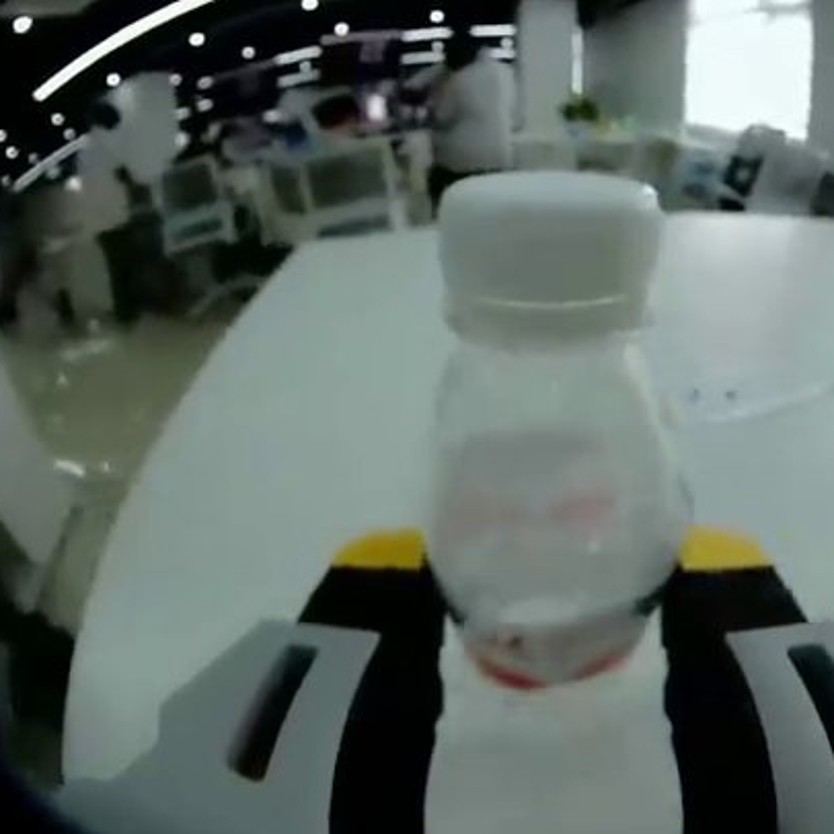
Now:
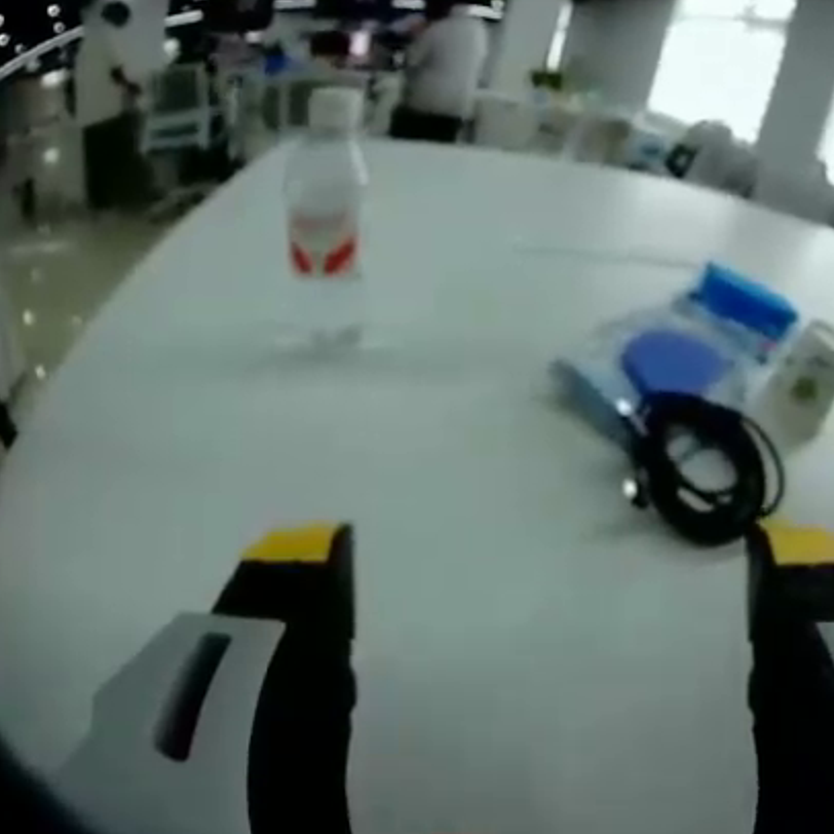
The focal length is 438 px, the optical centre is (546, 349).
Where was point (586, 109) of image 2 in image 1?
[628, 137]
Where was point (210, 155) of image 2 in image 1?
[243, 246]
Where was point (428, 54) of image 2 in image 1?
[455, 107]
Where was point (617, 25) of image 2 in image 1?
[633, 42]
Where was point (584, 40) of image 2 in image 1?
[603, 63]
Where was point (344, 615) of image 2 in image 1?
on the gripper
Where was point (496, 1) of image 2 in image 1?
[505, 40]
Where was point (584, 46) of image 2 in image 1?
[605, 69]
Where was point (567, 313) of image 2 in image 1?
[798, 572]
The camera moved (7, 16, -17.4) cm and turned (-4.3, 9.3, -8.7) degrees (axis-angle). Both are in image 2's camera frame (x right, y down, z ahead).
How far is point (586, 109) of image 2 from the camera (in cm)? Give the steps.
Match in image 1: (628, 137)
Lens distortion: too large to triangulate
Depth ≈ 212.1 cm
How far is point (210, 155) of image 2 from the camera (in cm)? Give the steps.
Match in image 1: (243, 246)
Lens distortion: too large to triangulate
Depth ≈ 203.2 cm
